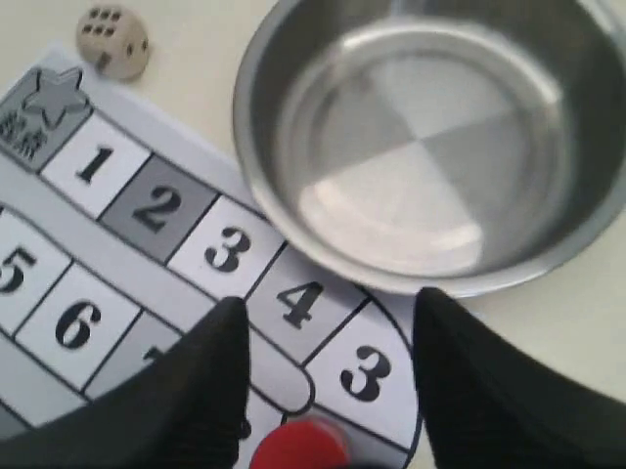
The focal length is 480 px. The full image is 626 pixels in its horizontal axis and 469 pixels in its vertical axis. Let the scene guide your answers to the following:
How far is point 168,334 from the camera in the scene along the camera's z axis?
0.24 m

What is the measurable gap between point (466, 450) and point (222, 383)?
0.151 feet

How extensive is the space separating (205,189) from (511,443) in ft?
0.71

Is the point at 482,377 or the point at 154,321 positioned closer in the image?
the point at 482,377

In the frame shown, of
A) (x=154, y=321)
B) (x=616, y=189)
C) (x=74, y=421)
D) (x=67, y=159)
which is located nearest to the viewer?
(x=74, y=421)

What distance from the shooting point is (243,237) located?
248 millimetres

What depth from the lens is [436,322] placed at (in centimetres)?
9.9

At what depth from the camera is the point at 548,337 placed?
0.721 feet

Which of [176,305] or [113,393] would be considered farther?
[176,305]

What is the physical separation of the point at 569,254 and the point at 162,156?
0.670 ft

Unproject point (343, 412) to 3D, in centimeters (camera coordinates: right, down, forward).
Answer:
(1.4, 8.8, 21.6)

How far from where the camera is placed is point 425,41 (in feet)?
0.88

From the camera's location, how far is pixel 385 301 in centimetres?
23.2

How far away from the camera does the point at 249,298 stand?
23.8cm

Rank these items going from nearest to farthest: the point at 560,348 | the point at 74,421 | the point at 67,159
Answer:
the point at 74,421 → the point at 560,348 → the point at 67,159

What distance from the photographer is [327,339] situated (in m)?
0.23

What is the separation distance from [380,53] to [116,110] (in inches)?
6.05

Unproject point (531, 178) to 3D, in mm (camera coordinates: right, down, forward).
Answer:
(110, -19, 244)

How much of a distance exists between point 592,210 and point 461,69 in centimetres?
10.9

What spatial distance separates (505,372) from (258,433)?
167mm

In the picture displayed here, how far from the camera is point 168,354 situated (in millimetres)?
88

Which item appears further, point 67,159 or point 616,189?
point 67,159

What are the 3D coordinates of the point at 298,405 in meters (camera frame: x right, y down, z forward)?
(-0.006, 0.086, 0.219)
